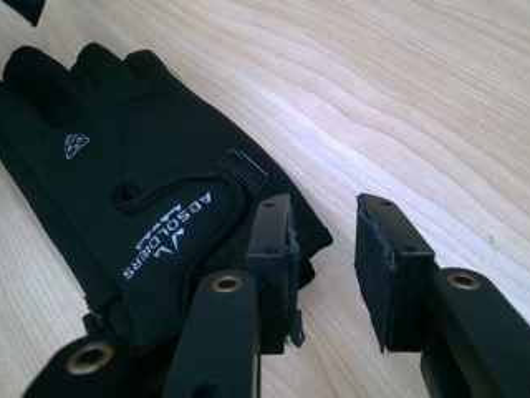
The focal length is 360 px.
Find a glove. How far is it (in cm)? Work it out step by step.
Pixel: (141, 174)
Edge pixels: (48, 233), (232, 124)
Apparent size = √((232 − 48)² + (233 − 124)²) = 214 px
Real size ≈ 9.9 cm
Distance from the camera = focal length × real size / apparent size = 360 × 9.9 / 214 = 16.7 cm
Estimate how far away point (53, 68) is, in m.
0.206
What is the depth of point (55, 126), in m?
0.183
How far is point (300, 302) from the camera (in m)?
0.162
